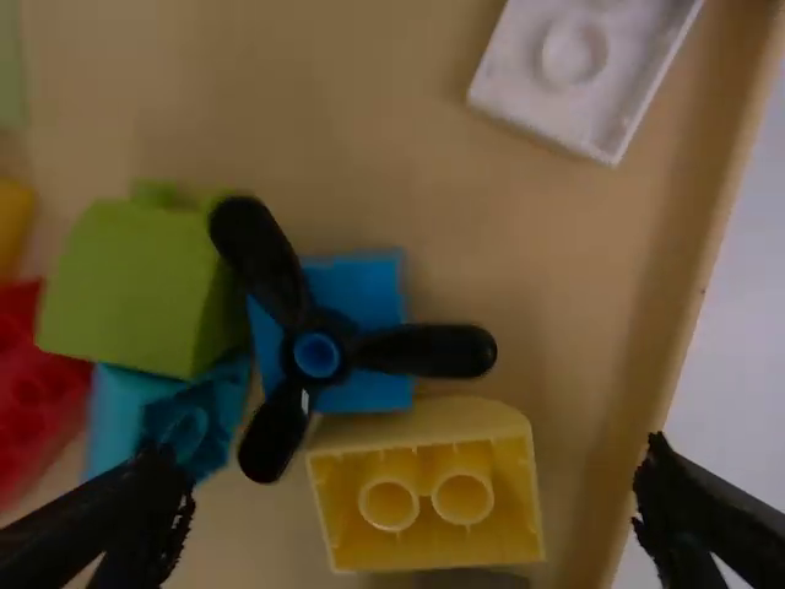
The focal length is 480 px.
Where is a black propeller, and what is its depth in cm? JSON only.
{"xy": [321, 354], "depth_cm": 9.4}
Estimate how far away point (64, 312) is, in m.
0.093
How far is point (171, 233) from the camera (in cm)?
9.3
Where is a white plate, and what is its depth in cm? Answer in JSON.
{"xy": [577, 68], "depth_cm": 9.2}
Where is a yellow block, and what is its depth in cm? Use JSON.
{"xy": [427, 486], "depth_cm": 10.2}
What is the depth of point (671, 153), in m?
0.101
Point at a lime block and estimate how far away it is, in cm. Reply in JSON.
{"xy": [141, 280], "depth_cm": 9.2}
